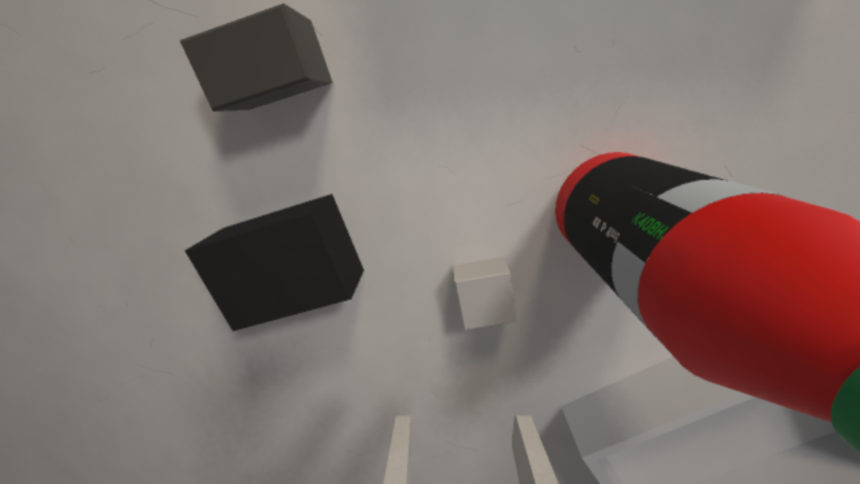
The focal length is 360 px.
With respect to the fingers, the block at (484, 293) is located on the right.
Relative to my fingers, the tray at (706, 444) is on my right.
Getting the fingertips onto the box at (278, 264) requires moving 3.3 inches to the left, 1.0 inches up and 2.9 inches forward.
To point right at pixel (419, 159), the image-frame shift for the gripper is up.
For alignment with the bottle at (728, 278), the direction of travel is right.
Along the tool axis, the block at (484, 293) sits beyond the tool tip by 3.3 inches.
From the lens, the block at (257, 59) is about 5.8 inches away.
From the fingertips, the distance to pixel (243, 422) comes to 8.5 inches.
